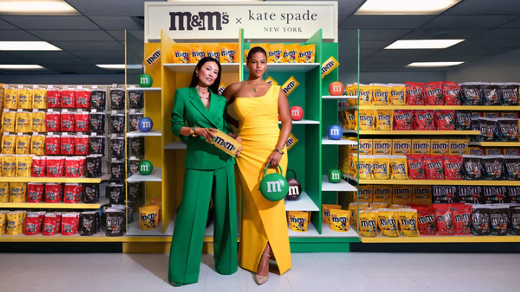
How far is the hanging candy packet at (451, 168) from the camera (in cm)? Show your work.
Edges: (452, 155), (452, 180)
Actual span ≈ 26.8 cm
Span in pixels = 180 - 155 = 25 px
Focal length ≈ 360 px
Depth = focal length * actual span / span in pixels = 360 * 26.8 / 25 = 385.9 cm
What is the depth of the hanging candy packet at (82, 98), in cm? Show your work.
Edges: (82, 89), (82, 108)
Actual span ≈ 20.0 cm
Span in pixels = 108 - 89 = 19 px
Depth = focal length * actual span / span in pixels = 360 * 20.0 / 19 = 378.9 cm
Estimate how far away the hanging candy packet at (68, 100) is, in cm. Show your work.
Edges: (68, 89), (68, 108)
Actual span ≈ 19.2 cm
Span in pixels = 108 - 89 = 19 px
Depth = focal length * actual span / span in pixels = 360 * 19.2 / 19 = 363.8 cm
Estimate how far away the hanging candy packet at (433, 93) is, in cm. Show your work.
Edges: (434, 81), (434, 105)
Actual span ≈ 26.0 cm
Span in pixels = 105 - 81 = 24 px
Depth = focal length * actual span / span in pixels = 360 * 26.0 / 24 = 390.0 cm
